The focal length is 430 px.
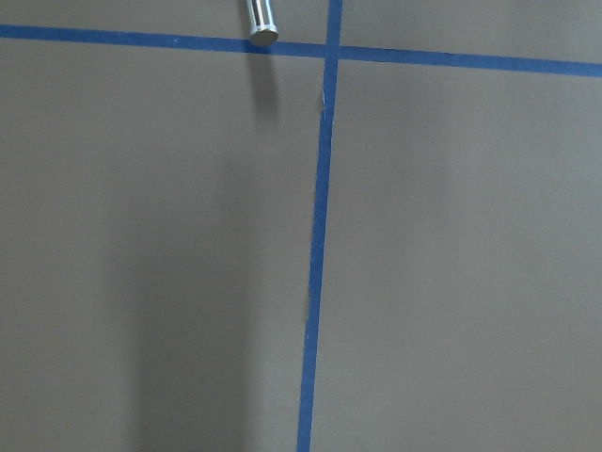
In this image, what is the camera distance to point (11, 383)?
0.328m

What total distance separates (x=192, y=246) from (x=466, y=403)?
23.5cm

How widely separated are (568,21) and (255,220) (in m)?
0.276

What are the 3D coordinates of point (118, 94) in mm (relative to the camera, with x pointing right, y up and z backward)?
(-137, 97, -326)

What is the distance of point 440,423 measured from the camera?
0.323m

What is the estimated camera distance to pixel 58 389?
0.327 metres

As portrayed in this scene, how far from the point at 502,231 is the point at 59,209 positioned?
331mm

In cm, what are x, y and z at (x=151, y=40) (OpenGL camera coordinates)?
(-11.3, 13.8, -32.6)

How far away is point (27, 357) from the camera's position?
0.327 metres

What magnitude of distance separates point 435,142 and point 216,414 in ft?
0.853

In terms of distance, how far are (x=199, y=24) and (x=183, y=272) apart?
0.186m

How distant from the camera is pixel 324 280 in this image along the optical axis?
0.324m

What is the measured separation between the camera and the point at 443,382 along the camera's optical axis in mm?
323

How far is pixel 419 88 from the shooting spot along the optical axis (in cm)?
32.3

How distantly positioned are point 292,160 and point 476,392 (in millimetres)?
220

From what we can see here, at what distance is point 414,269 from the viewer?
0.323 metres

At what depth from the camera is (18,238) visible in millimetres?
328

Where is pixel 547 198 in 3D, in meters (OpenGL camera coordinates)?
(0.182, 0.019, -0.322)
